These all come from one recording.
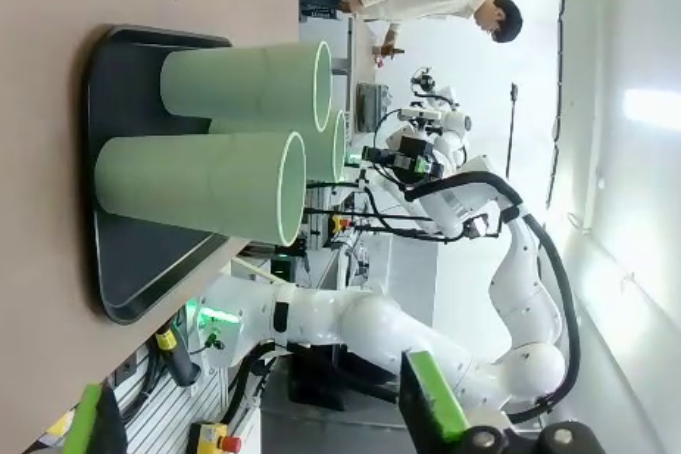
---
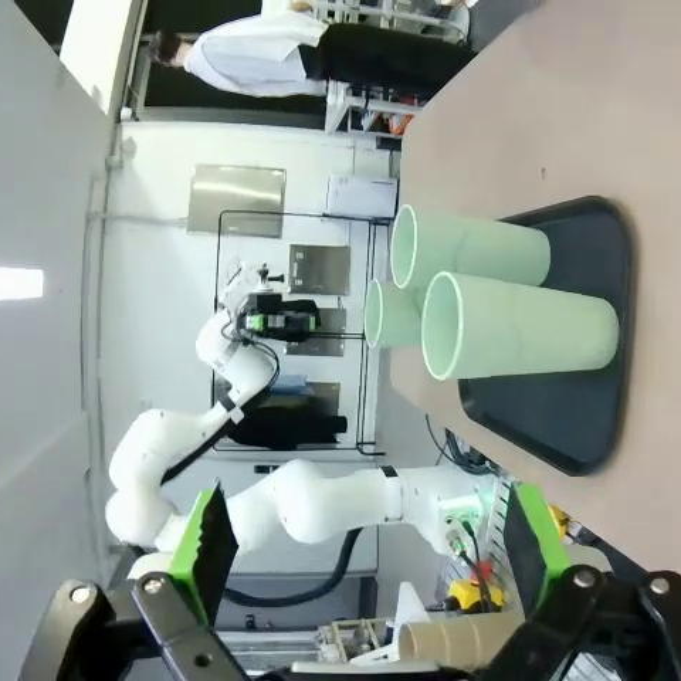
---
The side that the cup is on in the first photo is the left.
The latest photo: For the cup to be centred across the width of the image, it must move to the left.
